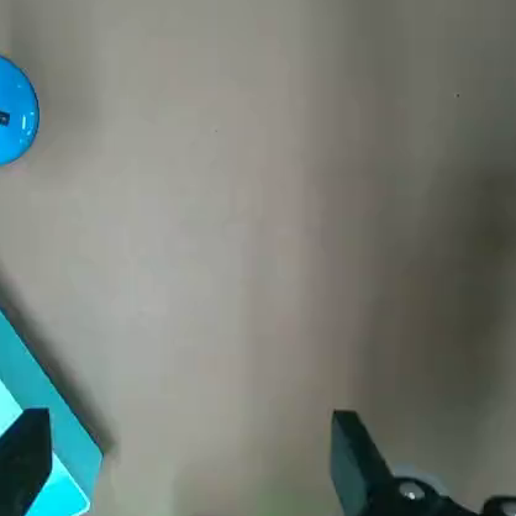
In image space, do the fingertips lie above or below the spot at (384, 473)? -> Above.
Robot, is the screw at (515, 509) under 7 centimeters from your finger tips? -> No.
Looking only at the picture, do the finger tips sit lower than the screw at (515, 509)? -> No.
